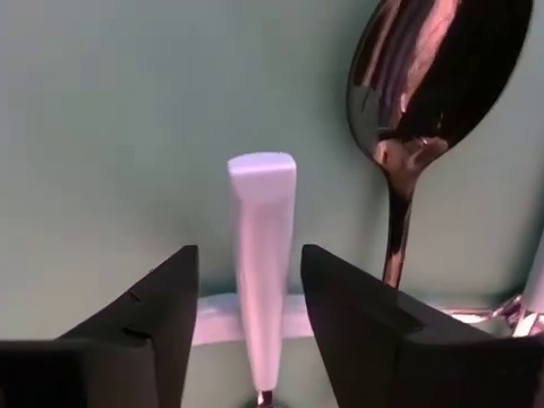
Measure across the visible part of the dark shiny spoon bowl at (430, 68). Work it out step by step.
Real span ≈ 3.0 cm
Edge pixels: (347, 86), (458, 141)
Apparent span = √((458 − 347)² + (141 − 86)²) = 124 px
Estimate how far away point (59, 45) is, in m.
0.091
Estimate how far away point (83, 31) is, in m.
0.089
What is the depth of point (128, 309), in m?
0.067
